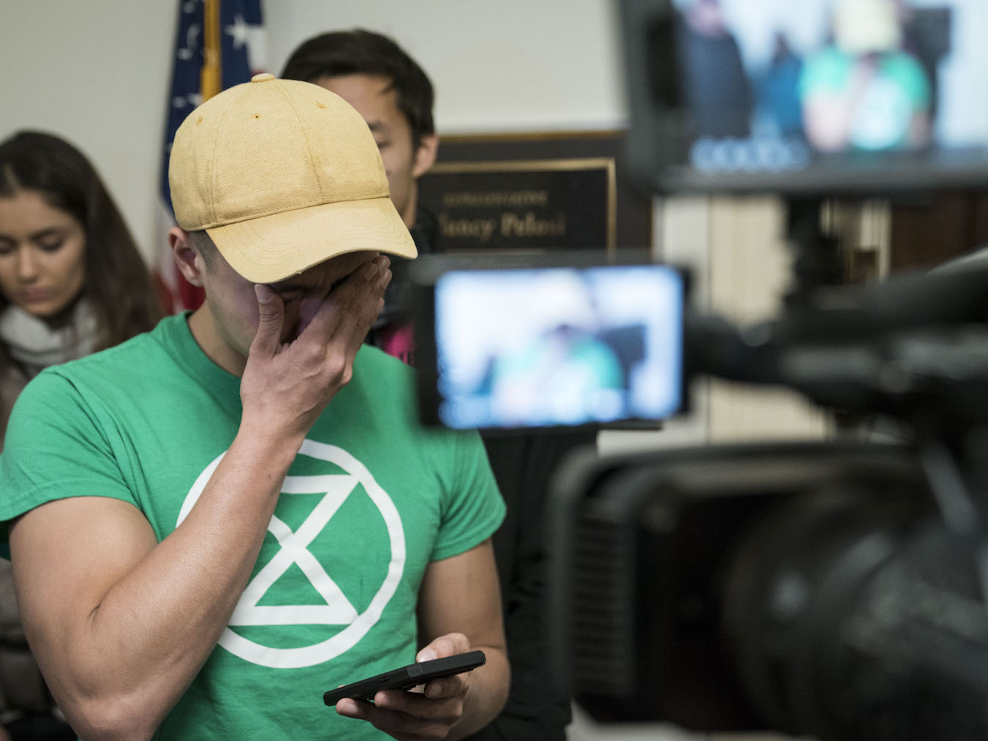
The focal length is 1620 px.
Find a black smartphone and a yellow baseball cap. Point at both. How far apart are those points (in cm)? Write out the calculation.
Black smartphone: at (407, 676), depth ~ 133.0 cm
Yellow baseball cap: at (281, 179), depth ~ 139.8 cm
Gap across the image ~ 43.1 cm
Depth gap = 139.8 - 133.0 = 6.8 cm
Total distance = sqrt(gap across the image**2 + depth gap**2) = sqrt(43.1**2 + 6.8**2) = 43.6 cm
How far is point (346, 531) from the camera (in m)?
1.424
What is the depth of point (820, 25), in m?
0.975
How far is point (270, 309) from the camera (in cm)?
136.5
